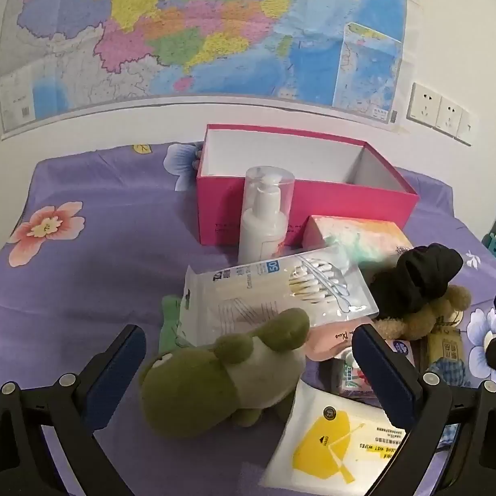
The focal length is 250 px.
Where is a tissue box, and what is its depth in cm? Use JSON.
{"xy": [361, 233], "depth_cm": 25.1}
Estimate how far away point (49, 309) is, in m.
0.201
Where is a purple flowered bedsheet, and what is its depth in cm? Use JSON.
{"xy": [95, 253], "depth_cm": 27.1}
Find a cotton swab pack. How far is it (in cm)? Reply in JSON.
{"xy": [281, 293], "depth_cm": 19.8}
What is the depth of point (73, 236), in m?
0.291
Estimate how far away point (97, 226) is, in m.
0.314
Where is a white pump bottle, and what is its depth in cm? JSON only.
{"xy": [265, 217], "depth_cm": 21.7}
